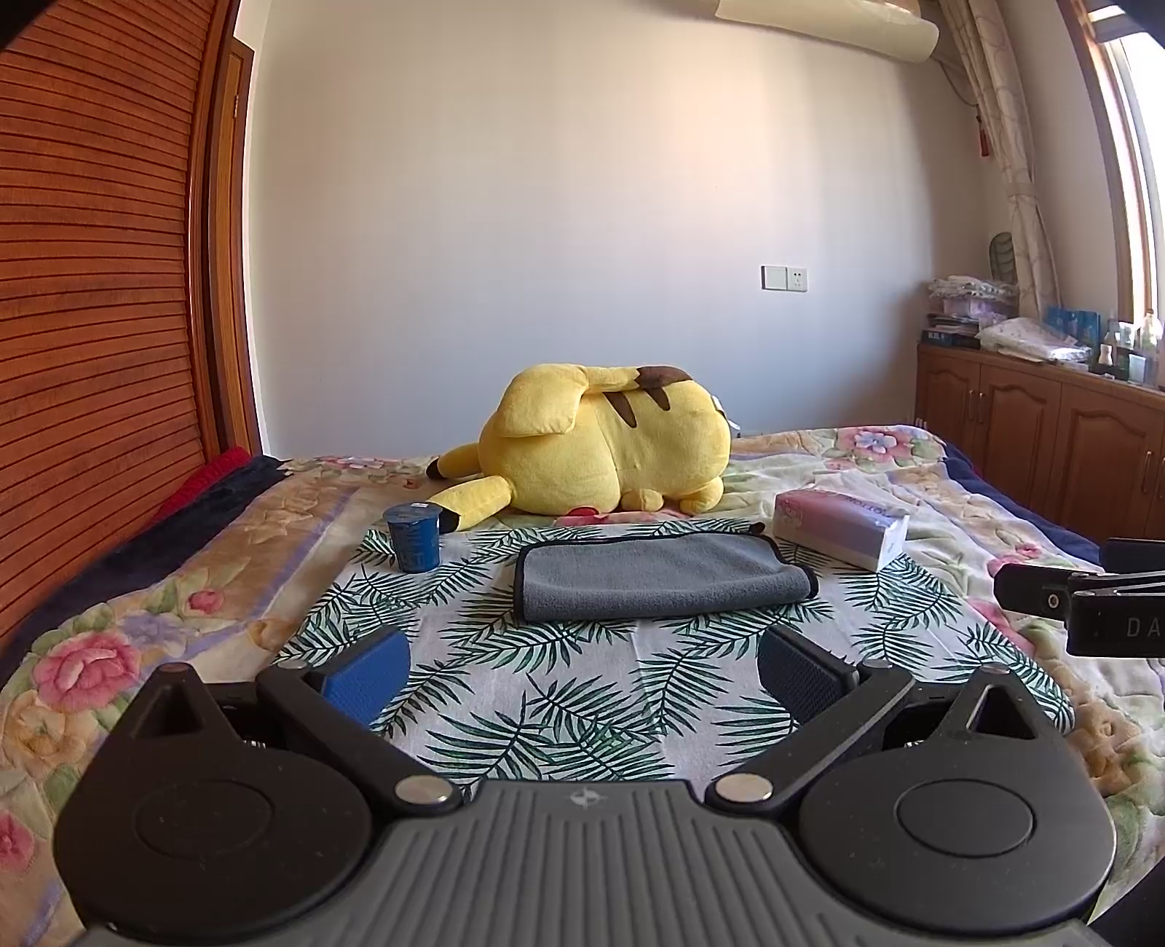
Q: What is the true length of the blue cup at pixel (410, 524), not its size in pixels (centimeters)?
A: 7.8 centimeters
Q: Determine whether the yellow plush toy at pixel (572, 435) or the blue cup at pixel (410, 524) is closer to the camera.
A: The blue cup
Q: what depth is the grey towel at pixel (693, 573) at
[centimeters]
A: 54.0 centimeters
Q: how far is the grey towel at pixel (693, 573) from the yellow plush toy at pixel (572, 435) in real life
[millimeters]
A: 299 millimeters
